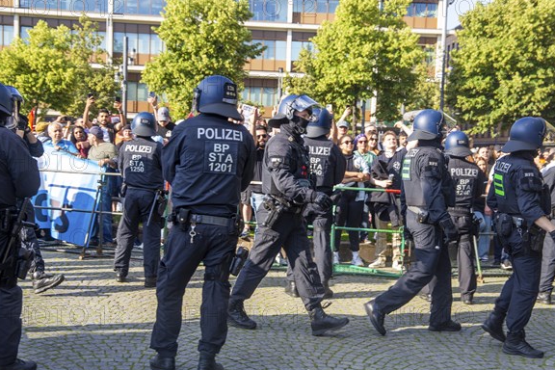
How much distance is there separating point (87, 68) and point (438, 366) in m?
31.9

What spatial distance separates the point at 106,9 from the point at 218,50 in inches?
708

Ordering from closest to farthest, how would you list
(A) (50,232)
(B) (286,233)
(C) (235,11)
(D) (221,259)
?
(D) (221,259) → (B) (286,233) → (A) (50,232) → (C) (235,11)

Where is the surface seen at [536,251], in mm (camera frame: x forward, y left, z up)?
(5533, -2329, -594)

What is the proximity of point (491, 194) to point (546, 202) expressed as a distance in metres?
0.64

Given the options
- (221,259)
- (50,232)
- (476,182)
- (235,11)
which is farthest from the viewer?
(235,11)

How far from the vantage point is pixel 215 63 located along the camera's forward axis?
31.0m

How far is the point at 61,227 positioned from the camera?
32.2ft

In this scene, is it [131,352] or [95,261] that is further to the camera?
[95,261]

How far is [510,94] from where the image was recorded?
3109cm

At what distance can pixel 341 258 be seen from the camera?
9.98 metres

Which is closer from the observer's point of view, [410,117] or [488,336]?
[488,336]

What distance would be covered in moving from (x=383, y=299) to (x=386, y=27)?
93.2 feet

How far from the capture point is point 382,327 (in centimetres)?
590

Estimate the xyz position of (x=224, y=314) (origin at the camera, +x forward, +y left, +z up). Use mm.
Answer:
(4672, 399, -984)

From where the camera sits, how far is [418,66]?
115 ft

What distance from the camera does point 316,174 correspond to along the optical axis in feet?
23.9

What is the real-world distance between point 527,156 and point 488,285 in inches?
139

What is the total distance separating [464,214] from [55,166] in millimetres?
6597

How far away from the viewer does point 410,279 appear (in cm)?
587

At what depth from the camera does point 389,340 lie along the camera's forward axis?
583cm

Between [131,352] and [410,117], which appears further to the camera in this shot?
[410,117]

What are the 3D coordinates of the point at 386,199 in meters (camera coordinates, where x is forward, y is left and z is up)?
(9.34, -1.66, -0.23)
